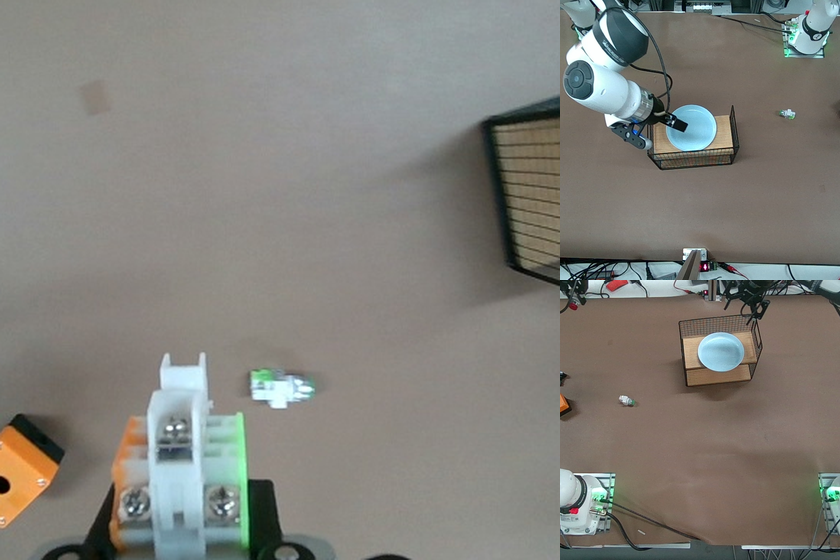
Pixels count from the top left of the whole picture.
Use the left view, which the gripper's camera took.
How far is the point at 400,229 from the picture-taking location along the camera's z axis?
59.3cm

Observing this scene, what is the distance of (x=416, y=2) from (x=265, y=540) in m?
0.547

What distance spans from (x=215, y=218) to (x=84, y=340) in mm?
191

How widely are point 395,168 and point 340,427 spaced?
0.949ft

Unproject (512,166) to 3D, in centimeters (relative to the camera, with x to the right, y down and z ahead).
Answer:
(22.4, -11.0, 57.0)

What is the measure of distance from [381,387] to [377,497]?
139 millimetres

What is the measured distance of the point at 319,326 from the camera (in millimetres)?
606

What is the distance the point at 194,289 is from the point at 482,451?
0.383m

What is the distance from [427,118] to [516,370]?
0.961ft

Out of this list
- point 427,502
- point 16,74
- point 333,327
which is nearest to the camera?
point 16,74

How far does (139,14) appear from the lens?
520 mm

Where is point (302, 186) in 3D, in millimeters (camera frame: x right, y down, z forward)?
(21, -93, 572)

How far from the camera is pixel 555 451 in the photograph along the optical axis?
0.671 meters

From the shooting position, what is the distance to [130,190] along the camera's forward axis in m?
0.553

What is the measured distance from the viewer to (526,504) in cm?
68.4

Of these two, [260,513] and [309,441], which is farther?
[309,441]

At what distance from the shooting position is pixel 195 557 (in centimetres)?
12.2

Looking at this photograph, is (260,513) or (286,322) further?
(286,322)

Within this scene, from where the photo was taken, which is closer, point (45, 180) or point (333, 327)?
point (45, 180)

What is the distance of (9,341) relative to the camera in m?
0.571

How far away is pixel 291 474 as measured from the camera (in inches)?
25.26

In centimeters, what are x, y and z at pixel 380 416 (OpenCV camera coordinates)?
(11.2, 15.4, 63.8)

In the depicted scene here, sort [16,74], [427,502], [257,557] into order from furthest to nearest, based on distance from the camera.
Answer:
[427,502]
[16,74]
[257,557]
